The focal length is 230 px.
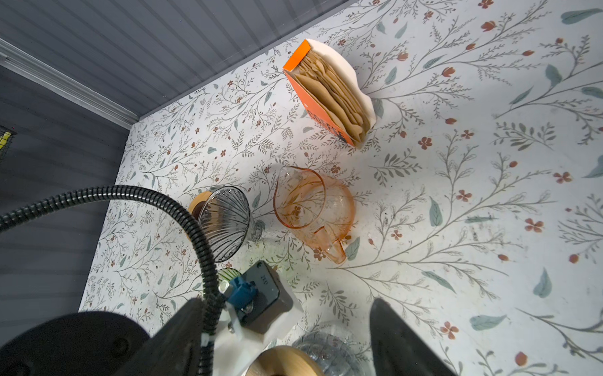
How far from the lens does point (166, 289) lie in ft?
1.535

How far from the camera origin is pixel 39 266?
573mm

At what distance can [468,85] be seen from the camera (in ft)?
1.038

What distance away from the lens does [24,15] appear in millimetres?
488

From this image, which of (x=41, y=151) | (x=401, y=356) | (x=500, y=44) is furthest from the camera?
(x=41, y=151)

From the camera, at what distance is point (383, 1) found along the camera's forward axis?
42.3 centimetres

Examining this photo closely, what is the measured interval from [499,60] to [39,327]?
0.464 meters

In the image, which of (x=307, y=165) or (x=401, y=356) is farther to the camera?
(x=307, y=165)

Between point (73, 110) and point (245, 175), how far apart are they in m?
0.692

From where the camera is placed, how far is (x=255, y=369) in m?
0.226

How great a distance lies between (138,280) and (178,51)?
568 millimetres

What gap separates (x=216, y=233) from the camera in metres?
0.432

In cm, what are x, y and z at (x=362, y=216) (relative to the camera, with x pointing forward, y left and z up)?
(33.0, -8.5, -3.8)

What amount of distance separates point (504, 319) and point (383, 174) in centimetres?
18.8

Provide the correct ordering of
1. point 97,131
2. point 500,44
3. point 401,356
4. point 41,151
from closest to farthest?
point 401,356 → point 500,44 → point 41,151 → point 97,131

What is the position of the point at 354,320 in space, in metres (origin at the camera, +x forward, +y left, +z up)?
(0.298, -0.066, -0.158)

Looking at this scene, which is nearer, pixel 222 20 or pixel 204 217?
pixel 204 217

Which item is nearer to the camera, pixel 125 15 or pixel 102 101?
pixel 125 15

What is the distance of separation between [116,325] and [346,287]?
27.2 centimetres

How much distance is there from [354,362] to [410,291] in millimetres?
104

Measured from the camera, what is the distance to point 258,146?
18.35 inches

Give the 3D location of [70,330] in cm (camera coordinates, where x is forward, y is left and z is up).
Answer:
(7.8, 8.5, -4.9)

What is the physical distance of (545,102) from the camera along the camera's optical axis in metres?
0.275
